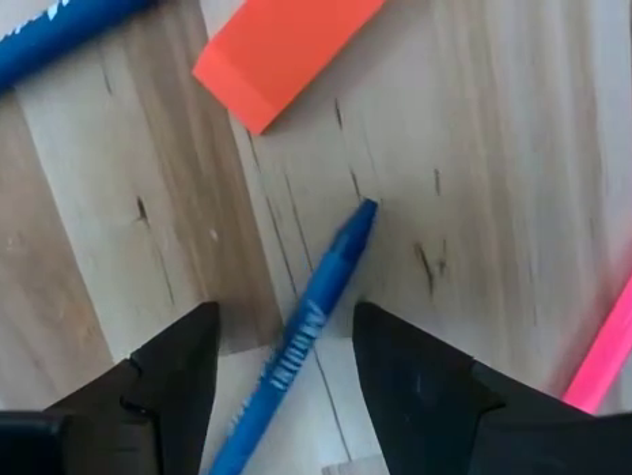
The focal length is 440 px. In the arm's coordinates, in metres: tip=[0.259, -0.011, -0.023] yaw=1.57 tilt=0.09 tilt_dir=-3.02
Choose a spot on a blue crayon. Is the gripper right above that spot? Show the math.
Blue crayon: at (307, 334)
Going straight down, the gripper lands at: (293, 326)
Offset right in the picture ~ 0.003 m
Offset up in the picture ~ 0.001 m
Picture right, in the arm's axes = (cos(yaw), sin(yaw)) = (cos(1.57), sin(1.57)) = (0.001, 1.000)
Picture up, in the arm's axes = (-sin(yaw), cos(yaw)) = (-1.000, 0.001)
Move = offset right * picture right + offset up * picture up = 0.003 * (0.001, 1.000) + 0.001 * (-1.000, 0.001) = (-0.001, 0.003) m
Target = tip + move = (0.259, -0.011) + (-0.001, 0.003) = (0.258, -0.008) m
Distance to move = sqrt((-0.001)**2 + 0.003**2) = 0.003 m
Lined up (within 0.02 m)? 0.003 < 0.02, so yes
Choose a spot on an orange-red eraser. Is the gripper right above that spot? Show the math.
Orange-red eraser: at (284, 59)
Going straight down, the gripper lands at: (293, 326)
Offset right in the picture ~ -0.003 m
Offset up in the picture ~ 0.061 m
Picture right, in the arm's axes = (cos(yaw), sin(yaw)) = (cos(1.57), sin(1.57)) = (0.001, 1.000)
Picture up, in the arm's axes = (-sin(yaw), cos(yaw)) = (-1.000, 0.001)
Move = offset right * picture right + offset up * picture up = -0.003 * (0.001, 1.000) + 0.061 * (-1.000, 0.001) = (-0.061, -0.003) m
Target = tip + move = (0.259, -0.011) + (-0.061, -0.003) = (0.198, -0.014) m
Distance to move = sqrt((-0.061)**2 + (-0.003)**2) = 0.061 m
Lined up (within 0.02 m)? 0.061 >= 0.02, so no
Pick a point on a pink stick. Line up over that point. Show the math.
Pink stick: at (627, 302)
Going straight down, the gripper lands at: (293, 326)
Offset right in the picture ~ 0.079 m
Offset up in the picture ~ 0.008 m
Picture right, in the arm's axes = (cos(yaw), sin(yaw)) = (cos(1.57), sin(1.57)) = (0.001, 1.000)
Picture up, in the arm's axes = (-sin(yaw), cos(yaw)) = (-1.000, 0.001)
Move = offset right * picture right + offset up * picture up = 0.079 * (0.001, 1.000) + 0.008 * (-1.000, 0.001) = (-0.008, 0.079) m
Target = tip + move = (0.259, -0.011) + (-0.008, 0.079) = (0.251, 0.068) m
Distance to move = sqrt((-0.008)**2 + 0.079**2) = 0.079 m
Lined up before the move (within 0.02 m)? 0.079 >= 0.02, so no
